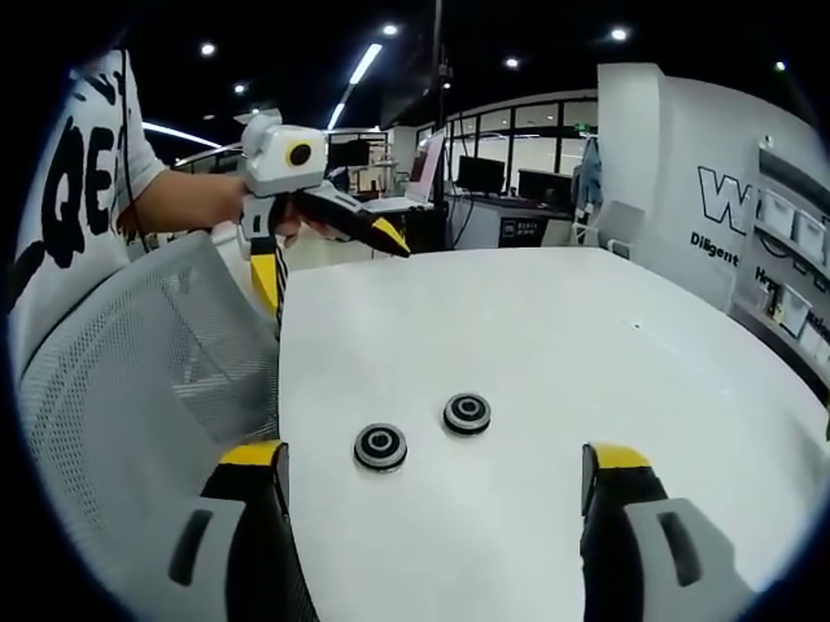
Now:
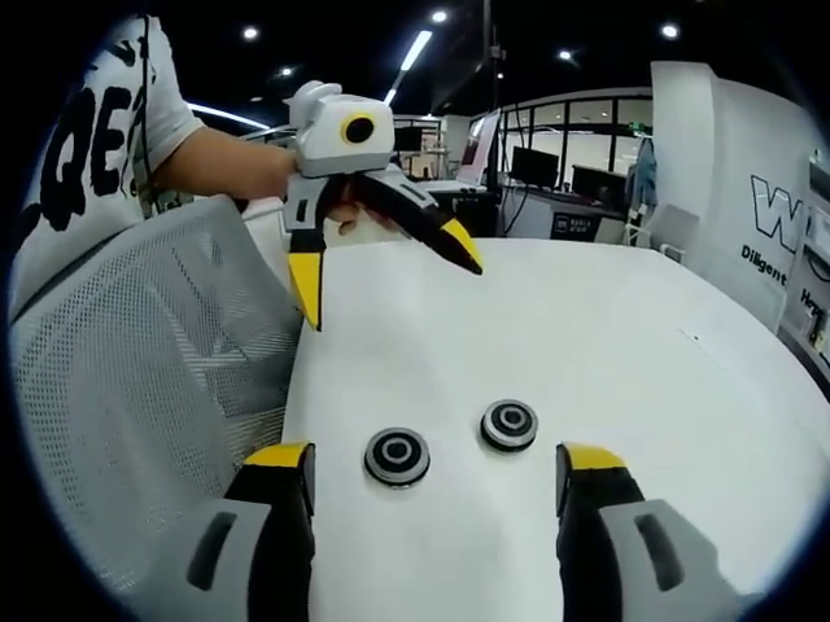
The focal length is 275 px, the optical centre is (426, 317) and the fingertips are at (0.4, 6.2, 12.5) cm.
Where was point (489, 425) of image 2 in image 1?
[450, 414]
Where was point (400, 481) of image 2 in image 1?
[385, 465]
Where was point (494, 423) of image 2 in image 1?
[454, 412]
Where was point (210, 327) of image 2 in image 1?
[199, 354]
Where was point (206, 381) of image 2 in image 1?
[198, 402]
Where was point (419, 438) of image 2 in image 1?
[396, 430]
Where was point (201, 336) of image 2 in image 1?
[193, 362]
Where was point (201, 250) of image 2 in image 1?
[186, 284]
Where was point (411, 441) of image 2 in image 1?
[391, 433]
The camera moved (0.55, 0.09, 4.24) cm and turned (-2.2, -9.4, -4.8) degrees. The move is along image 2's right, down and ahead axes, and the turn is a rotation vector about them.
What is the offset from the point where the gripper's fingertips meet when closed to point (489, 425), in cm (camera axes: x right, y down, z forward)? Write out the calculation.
Same point in image 1: (450, 414)
Lens distortion: too large to triangulate
Depth ~ 18.2 cm
Right of the camera ~ 4.5 cm
Down from the camera ~ 7.7 cm
Offset = (right, down, depth) - fingertips = (4.5, 7.7, 18.2) - (0.4, 6.2, 12.5) = (4.1, 1.5, 5.7) cm
Is that point where the fingertips would close? no
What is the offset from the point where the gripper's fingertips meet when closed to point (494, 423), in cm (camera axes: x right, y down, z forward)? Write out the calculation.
Same point in image 1: (454, 412)
Lens distortion: too large to triangulate
Depth ~ 18.3 cm
Right of the camera ~ 4.9 cm
Down from the camera ~ 7.6 cm
Offset = (right, down, depth) - fingertips = (4.9, 7.6, 18.3) - (0.4, 6.2, 12.5) = (4.5, 1.4, 5.8) cm
Is that point where the fingertips would close? no
